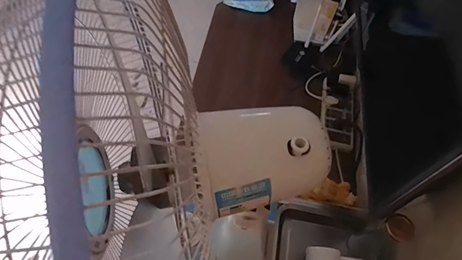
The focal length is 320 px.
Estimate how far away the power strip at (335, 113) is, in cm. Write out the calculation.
Endpoints: (340, 74), (337, 149)
Physical size ≈ 25.4 cm
Size in pixels = √((340 - 337)² + (149 - 74)²) = 75 px
Distance = focal length × physical size / size in pixels = 320 × 25.4 / 75 = 108.4 cm
